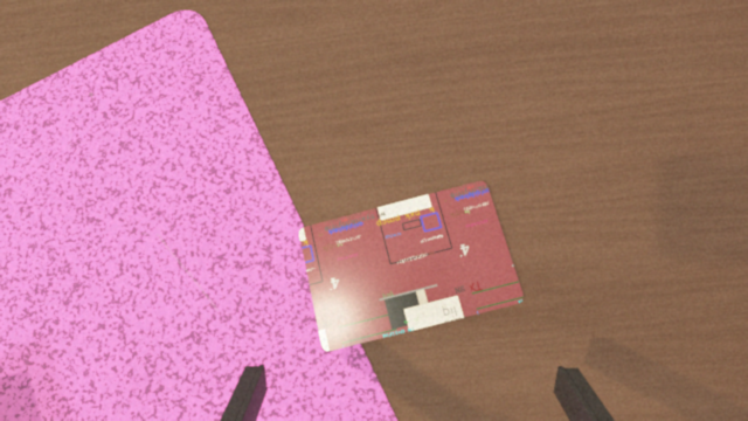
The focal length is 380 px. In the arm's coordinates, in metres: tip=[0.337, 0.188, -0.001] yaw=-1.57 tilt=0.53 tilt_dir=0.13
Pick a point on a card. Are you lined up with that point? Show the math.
Card: pixel (408, 266)
Going straight down, the gripper lands at: (409, 358)
Gap right in the image ~ 0.000 m
Gap up in the image ~ 0.037 m
Image right, in the arm's axes = (cos(yaw), sin(yaw)) = (cos(-1.57), sin(-1.57)) = (0.001, -1.000)
Image up, in the arm's axes = (-sin(yaw), cos(yaw)) = (1.000, 0.001)
Move = gap right * image right + gap up * image up = 0.000 * (0.001, -1.000) + 0.037 * (1.000, 0.001) = (0.037, 0.000) m
New position = tip + move = (0.337, 0.188) + (0.037, 0.000) = (0.374, 0.188) m
Length of the move = sqrt(0.037**2 + 0.000**2) = 0.037 m
Lined up (within 0.02 m)? 0.037 >= 0.02, so no
